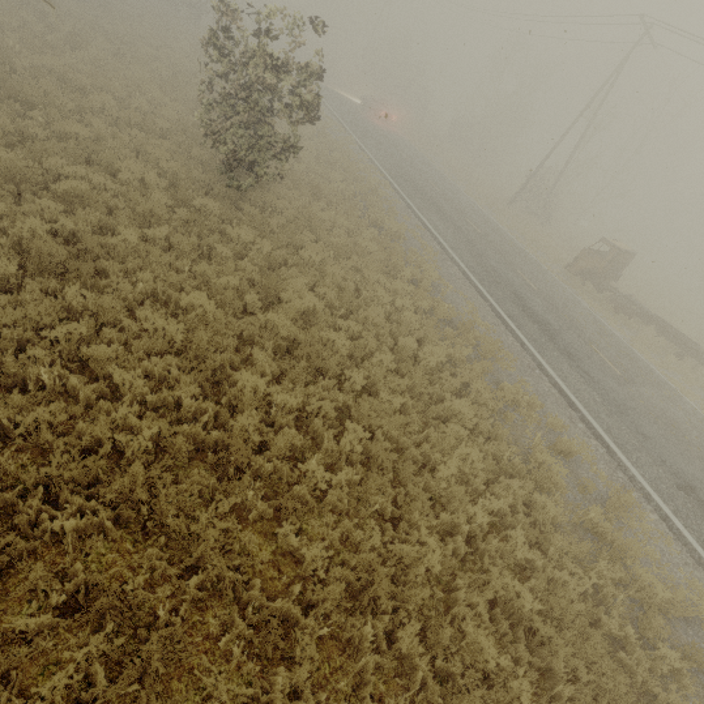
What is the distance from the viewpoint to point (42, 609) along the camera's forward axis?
4.11 meters

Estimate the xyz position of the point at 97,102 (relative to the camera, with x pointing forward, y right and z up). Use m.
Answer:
(13.20, -7.86, 7.70)

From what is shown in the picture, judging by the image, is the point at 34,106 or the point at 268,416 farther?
the point at 34,106

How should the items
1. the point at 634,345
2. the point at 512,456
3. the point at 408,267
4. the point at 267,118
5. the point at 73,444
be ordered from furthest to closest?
the point at 634,345 → the point at 408,267 → the point at 267,118 → the point at 512,456 → the point at 73,444

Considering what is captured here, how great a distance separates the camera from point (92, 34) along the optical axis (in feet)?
61.5

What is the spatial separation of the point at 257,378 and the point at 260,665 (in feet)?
13.3

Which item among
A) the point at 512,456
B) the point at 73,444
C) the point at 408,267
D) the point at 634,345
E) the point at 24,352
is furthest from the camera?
the point at 634,345

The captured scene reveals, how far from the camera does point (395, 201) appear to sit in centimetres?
1976

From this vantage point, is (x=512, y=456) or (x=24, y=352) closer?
(x=24, y=352)

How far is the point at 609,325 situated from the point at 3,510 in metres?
21.2

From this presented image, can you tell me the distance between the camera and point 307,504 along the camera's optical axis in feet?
19.6

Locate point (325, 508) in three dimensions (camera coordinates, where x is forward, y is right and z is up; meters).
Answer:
(6.00, -0.37, -2.27)

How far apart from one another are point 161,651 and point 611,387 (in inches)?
531

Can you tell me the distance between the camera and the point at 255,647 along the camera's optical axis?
4.51m

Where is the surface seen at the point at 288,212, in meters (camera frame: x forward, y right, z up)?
(13.08, -1.97, 4.32)

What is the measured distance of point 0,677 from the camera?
3659mm

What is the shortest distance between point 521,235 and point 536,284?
9234mm

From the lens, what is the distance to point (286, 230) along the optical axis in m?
12.1

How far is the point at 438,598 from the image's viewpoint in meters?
5.82

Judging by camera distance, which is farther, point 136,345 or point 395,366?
point 395,366

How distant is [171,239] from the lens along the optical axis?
9159mm
